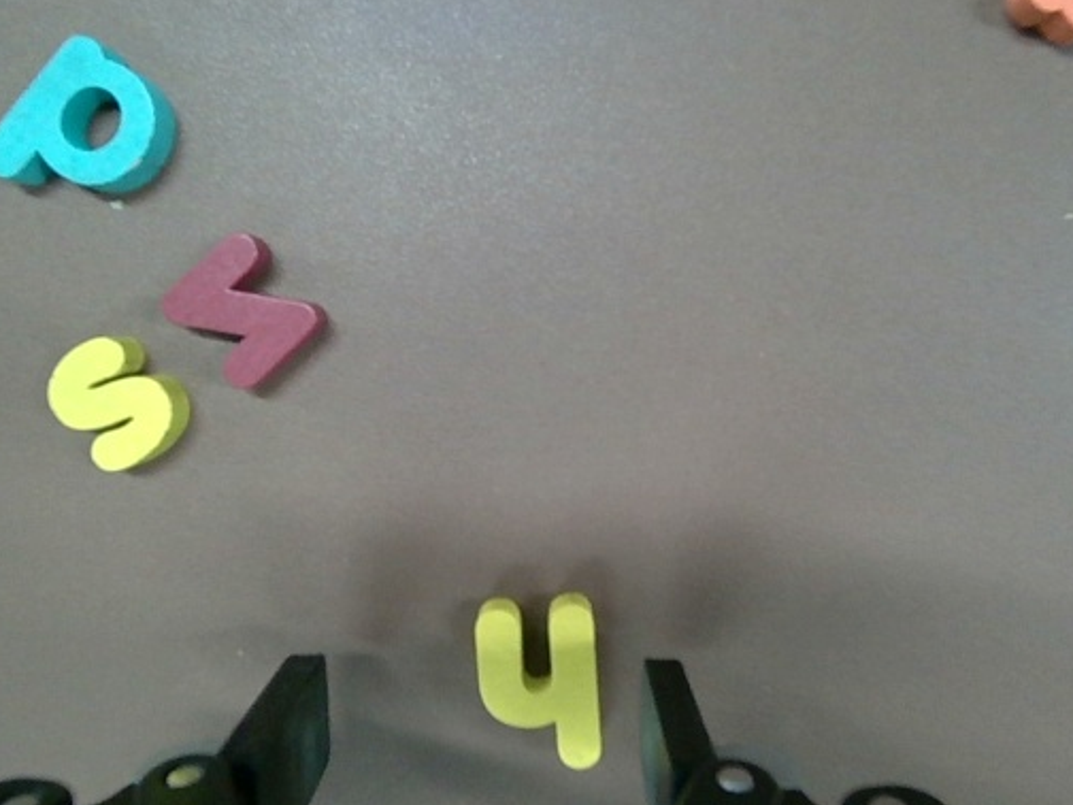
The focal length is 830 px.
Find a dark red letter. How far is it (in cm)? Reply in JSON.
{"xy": [243, 309], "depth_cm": 15.5}
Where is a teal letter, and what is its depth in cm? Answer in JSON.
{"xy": [75, 116], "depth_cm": 15.6}
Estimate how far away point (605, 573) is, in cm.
16.7
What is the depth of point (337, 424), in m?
0.165
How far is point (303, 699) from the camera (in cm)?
14.2
